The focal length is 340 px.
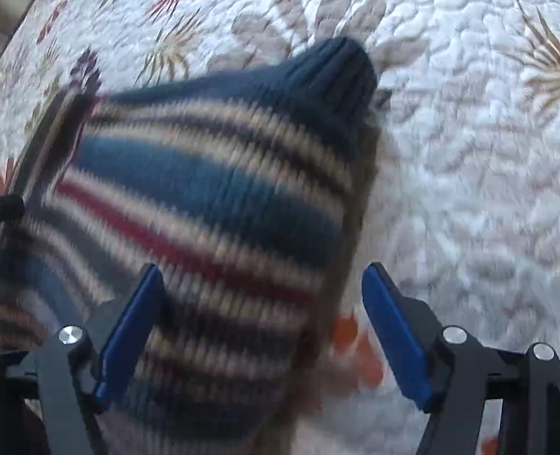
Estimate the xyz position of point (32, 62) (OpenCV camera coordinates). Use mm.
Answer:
(-414, -261, 393)

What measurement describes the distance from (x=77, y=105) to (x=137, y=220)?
13.6cm

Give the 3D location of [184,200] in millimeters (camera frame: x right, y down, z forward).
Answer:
(-40, -11, 137)

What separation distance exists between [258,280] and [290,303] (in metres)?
0.021

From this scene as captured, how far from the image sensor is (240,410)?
13.6 cm

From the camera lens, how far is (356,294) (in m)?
0.179

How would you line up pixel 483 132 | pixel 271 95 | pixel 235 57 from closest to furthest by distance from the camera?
pixel 271 95
pixel 483 132
pixel 235 57

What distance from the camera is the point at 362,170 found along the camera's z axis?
0.187 metres

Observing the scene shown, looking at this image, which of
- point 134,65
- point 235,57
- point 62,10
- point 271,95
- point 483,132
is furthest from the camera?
point 62,10

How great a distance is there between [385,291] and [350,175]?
0.073 m

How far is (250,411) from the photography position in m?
0.141

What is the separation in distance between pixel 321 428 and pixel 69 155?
0.248 m

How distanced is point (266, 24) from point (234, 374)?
244 millimetres

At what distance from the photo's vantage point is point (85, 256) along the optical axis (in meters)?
0.160

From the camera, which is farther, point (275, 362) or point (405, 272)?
point (405, 272)

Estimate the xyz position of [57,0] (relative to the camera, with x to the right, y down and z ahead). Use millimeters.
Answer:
(-434, -426, 431)

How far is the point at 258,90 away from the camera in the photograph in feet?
0.458

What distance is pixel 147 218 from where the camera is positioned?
0.144 m

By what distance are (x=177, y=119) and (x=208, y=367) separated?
0.118m

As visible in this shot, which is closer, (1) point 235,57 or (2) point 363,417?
(2) point 363,417

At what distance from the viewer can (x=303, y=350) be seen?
18.4 centimetres

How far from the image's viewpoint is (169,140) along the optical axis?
15.4cm

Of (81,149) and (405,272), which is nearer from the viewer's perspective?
(405,272)
